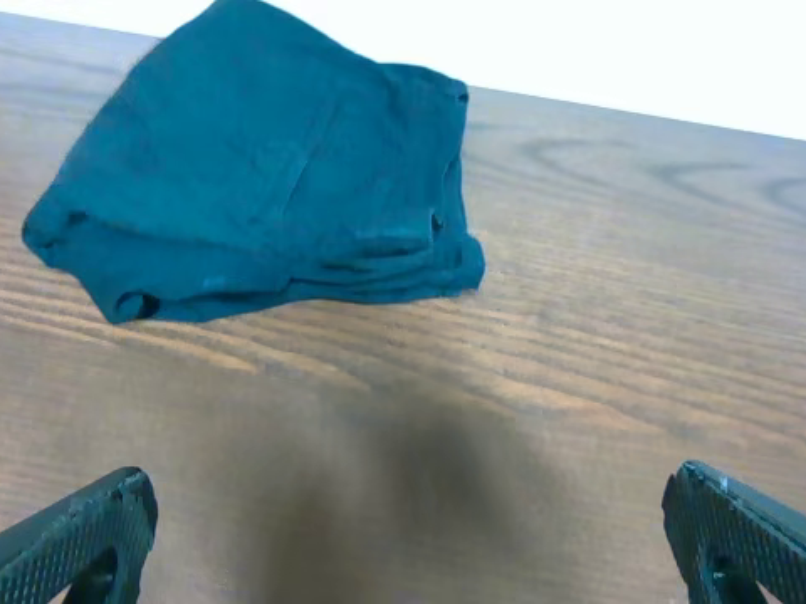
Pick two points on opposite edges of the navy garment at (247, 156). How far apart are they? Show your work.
Physical size ≈ 25.5 cm
Edges: (58, 174), (461, 137)
Size in the image = sqrt((461 - 58)^2 + (174 - 137)^2) = 405 px
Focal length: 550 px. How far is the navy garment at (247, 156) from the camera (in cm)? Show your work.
Distance = focal length * physical size / size in the image = 550 * 25.5 / 405 = 34.6 cm
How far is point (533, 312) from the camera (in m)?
0.338
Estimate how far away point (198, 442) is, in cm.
26.0
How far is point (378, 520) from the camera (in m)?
0.246
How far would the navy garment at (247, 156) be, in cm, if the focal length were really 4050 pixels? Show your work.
Distance = focal length * physical size / size in the image = 4050 * 25.5 / 405 = 255.0 cm
